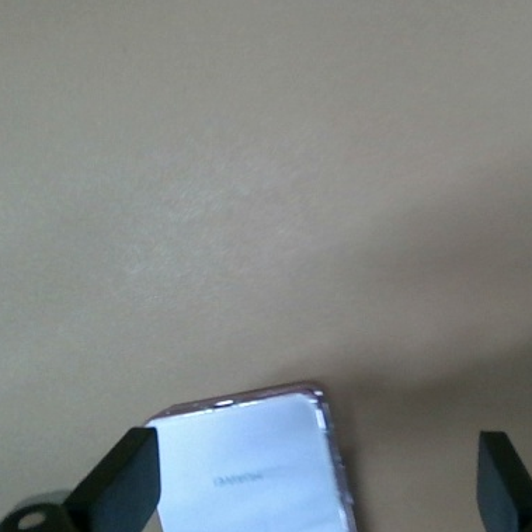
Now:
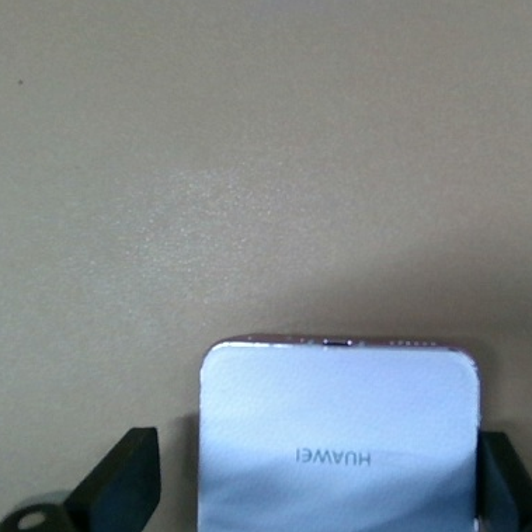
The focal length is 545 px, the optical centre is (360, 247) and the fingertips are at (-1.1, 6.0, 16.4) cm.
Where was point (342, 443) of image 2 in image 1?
[242, 469]
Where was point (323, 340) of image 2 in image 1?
[215, 403]
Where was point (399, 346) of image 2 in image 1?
[264, 397]
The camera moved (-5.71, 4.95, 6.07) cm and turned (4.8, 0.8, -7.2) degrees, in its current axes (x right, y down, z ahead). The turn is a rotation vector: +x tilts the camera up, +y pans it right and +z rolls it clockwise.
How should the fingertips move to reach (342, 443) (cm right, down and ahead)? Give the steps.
In image 1: (242, 469)
Lens distortion: small
With the camera's turn undone = (242, 469) rotated by (-4.8, -0.8, 7.2) degrees = (198, 507)
Disparity in x = 198 - 342 = -144 px
Pixels from centre = 198 - 360 = -162 px
Depth = (focal length × move right - pixels from centre × move ahead) / disparity = (545 × (-5.71) - (-162) × 6.07) / (-144) = (-3111.95 - (-983.34)) / (-144) = -2128.61 / (-144) = 14.8 cm
Right of the camera = (x - centre x) × depth / focal length = (342 - 360) × 14.8 / 545 = -0.5 cm
Down from the camera = (y - centre y) × depth / focal length = (443 - 247) × 14.8 / 545 = 5.3 cm
From the fingertips = (right, down, depth) - fingertips = (-0.5, 5.3, 14.8) - (-1.1, 6.0, 16.4) = (0.6, -0.7, -1.6) cm
Between the fingers? yes
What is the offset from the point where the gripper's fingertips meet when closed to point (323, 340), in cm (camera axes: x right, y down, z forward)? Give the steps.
In image 1: (215, 403)
Lens distortion: small
With the camera's turn undone = (215, 403) rotated by (-4.8, -0.8, 7.2) degrees = (181, 434)
Disparity in x = 181 - 323 = -142 px
Pixels from centre = 181 - 360 = -179 px
Depth = (focal length × move right - pixels from centre × move ahead) / disparity = (545 × (-5.71) - (-179) × 6.07) / (-142) = (-3111.95 - (-1086.53)) / (-142) = -2025.42 / (-142) = 14.3 cm
Right of the camera = (x - centre x) × depth / focal length = (323 - 360) × 14.3 / 545 = -1.0 cm
Down from the camera = (y - centre y) × depth / focal length = (340 - 247) × 14.3 / 545 = 2.4 cm
From the fingertips = (right, down, depth) - fingertips = (-1.0, 2.4, 14.3) - (-1.1, 6.0, 16.4) = (0.1, -3.6, -2.1) cm
Between the fingers? no
